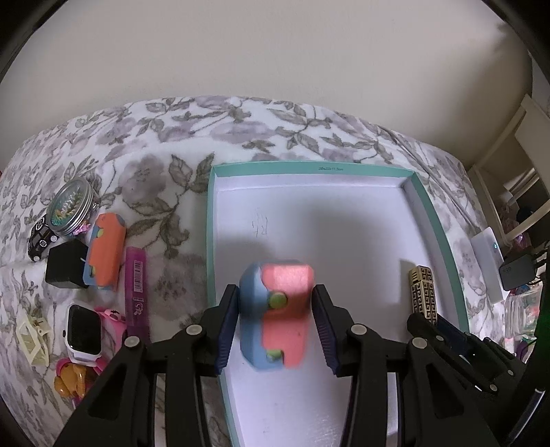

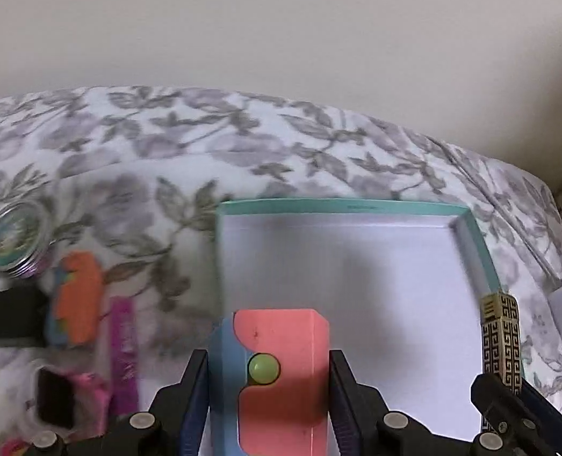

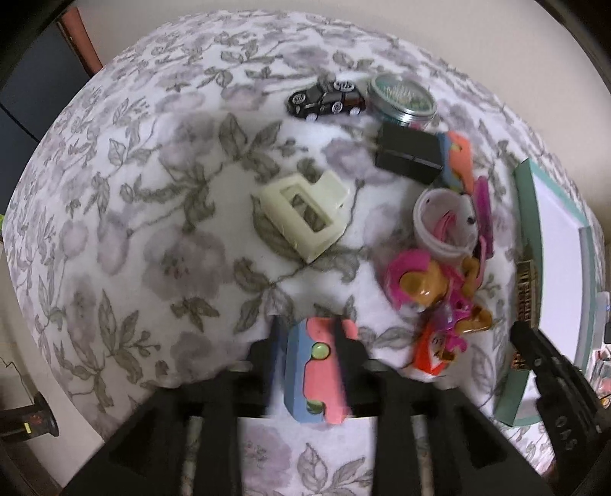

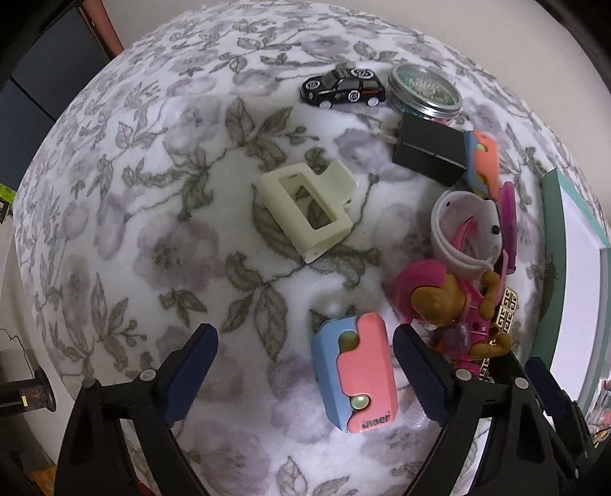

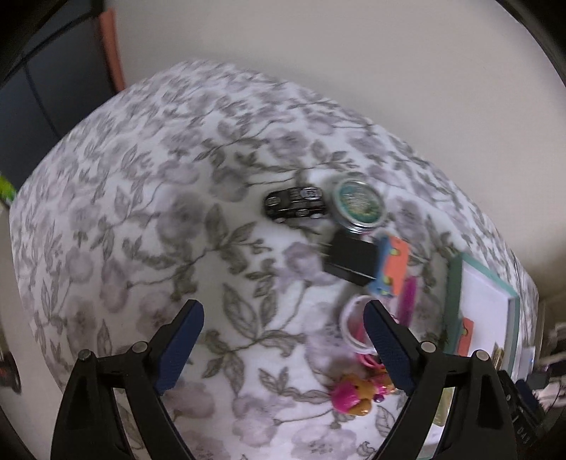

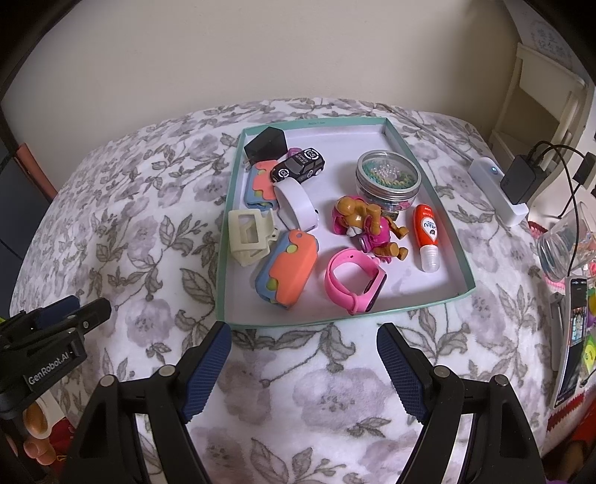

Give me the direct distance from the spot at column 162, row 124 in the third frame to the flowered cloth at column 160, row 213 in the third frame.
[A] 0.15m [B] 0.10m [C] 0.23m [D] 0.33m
B

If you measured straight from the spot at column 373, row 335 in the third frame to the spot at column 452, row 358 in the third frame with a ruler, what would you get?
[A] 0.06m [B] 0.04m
A

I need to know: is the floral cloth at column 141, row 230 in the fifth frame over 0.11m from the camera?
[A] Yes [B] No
A

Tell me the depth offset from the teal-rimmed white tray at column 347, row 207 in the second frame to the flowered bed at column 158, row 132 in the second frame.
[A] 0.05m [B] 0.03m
A

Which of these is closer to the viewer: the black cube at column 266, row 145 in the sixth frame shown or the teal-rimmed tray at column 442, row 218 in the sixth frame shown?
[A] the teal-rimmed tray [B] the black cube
A

